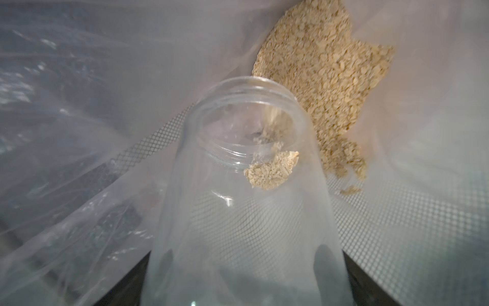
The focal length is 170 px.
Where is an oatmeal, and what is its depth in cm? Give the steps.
Position in the image: (320, 79)
Edges: (252, 69), (367, 95)
Apparent size = √((367 − 252)² + (95 − 69)²) = 118 px
Real size ≈ 14.6 cm
Distance = focal length × real size ÷ apparent size = 170 × 14.6 ÷ 118 = 21.0 cm
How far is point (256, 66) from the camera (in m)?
0.24
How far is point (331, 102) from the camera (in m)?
0.20
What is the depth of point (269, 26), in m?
0.23
